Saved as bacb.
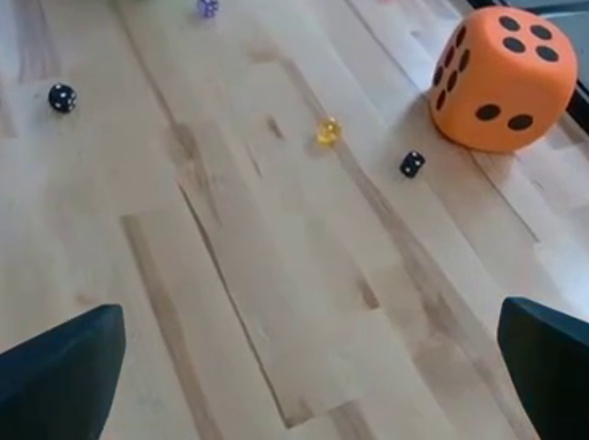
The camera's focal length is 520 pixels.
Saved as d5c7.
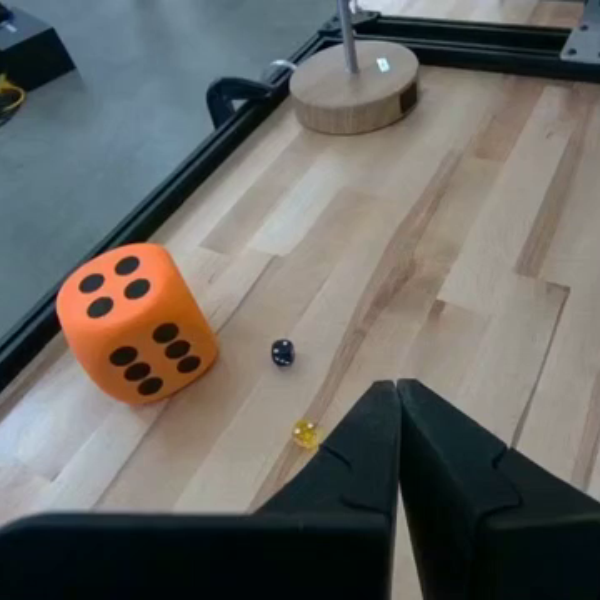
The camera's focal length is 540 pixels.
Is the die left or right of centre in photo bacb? Right
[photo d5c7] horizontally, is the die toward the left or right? Left
